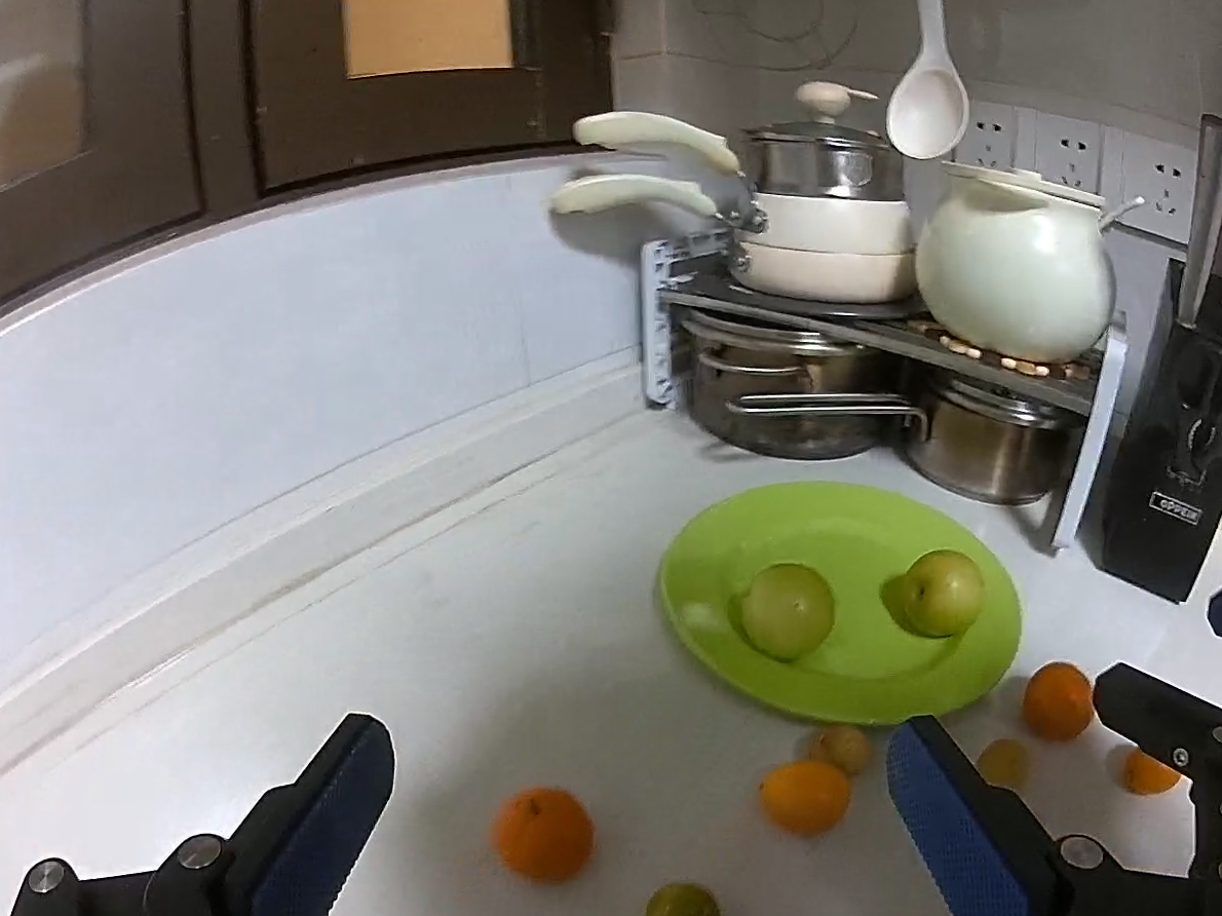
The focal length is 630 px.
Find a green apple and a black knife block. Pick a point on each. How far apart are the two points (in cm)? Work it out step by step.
Green apple: at (787, 614), depth ≈ 30.8 cm
Black knife block: at (1162, 517), depth ≈ 33.4 cm
Offset across the image ≈ 30.2 cm
Depth offset = 33.4 - 30.8 = 2.6 cm
Distance = √(offset across the image² + depth offset²) = √(30.2² + 2.6²) = 30.3 cm
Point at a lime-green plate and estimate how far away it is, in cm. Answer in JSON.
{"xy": [861, 539], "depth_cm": 41.9}
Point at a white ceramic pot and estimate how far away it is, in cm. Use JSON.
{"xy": [1015, 271], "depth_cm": 32.3}
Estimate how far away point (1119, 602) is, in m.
0.353
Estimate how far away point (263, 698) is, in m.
0.318
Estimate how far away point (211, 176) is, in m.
0.303
